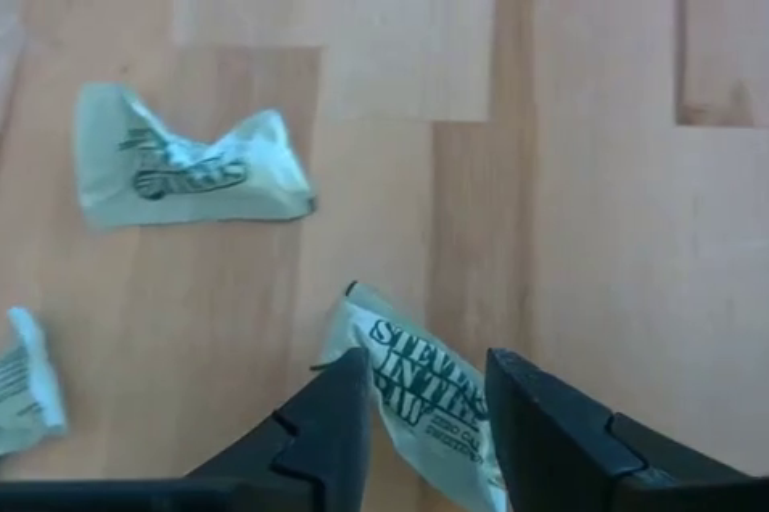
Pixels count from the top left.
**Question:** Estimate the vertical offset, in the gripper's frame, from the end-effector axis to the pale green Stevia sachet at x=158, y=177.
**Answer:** 3.6 cm up

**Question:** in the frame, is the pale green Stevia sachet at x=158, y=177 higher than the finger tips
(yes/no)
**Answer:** yes

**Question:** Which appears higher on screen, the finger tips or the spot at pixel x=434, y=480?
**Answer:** the finger tips

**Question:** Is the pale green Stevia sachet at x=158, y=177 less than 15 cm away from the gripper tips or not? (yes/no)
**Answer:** yes

